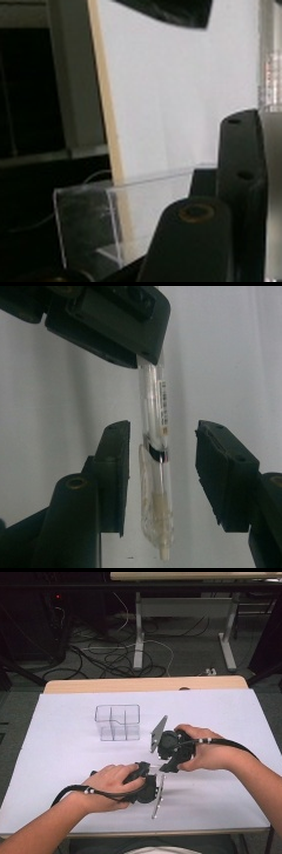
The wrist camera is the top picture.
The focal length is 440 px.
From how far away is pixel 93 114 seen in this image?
1770 mm

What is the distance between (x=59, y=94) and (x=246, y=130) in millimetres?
1740

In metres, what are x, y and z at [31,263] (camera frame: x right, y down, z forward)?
(-0.376, 0.437, 1.691)

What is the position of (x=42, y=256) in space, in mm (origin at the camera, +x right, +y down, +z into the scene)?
(-339, 422, 1708)

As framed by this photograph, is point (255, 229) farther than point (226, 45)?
No

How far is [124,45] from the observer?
1.321 ft

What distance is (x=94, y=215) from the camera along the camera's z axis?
0.287m

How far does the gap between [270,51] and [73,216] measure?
8.57 inches

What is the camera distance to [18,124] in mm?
1785

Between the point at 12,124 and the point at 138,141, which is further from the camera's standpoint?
the point at 12,124

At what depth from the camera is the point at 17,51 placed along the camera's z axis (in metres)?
1.848

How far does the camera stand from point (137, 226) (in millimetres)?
245

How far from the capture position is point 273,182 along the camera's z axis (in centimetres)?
9.5

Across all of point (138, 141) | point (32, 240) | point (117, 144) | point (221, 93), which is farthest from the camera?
point (32, 240)

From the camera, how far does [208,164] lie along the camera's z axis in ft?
1.023

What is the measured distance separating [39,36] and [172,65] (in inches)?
64.52

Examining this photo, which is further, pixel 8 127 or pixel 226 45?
pixel 8 127

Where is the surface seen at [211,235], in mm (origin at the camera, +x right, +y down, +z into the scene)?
(11, 15, 67)

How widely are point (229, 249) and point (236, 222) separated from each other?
13 mm

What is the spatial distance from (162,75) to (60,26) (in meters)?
1.489

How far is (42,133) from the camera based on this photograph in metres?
1.804

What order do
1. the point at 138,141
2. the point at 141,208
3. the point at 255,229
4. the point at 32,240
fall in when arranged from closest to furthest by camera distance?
1. the point at 255,229
2. the point at 141,208
3. the point at 138,141
4. the point at 32,240
